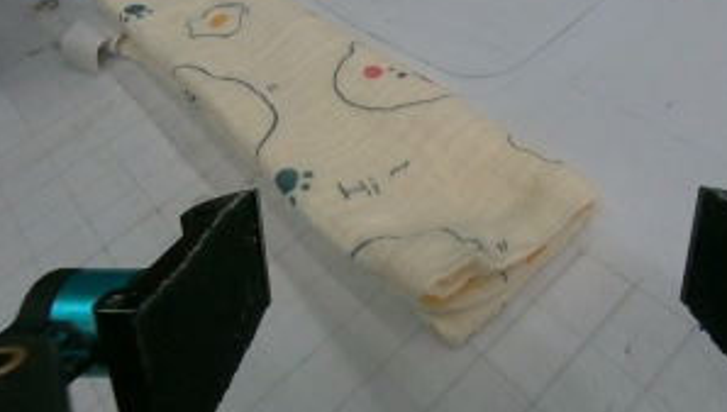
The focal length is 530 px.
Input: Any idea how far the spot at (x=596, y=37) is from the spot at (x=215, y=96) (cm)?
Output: 16.2 cm
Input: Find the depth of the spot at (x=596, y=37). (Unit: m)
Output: 0.219 m
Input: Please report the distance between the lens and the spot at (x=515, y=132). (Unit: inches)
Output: 7.8 in
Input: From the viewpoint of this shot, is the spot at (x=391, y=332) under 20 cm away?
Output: yep
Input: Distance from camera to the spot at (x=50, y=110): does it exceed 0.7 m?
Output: nope
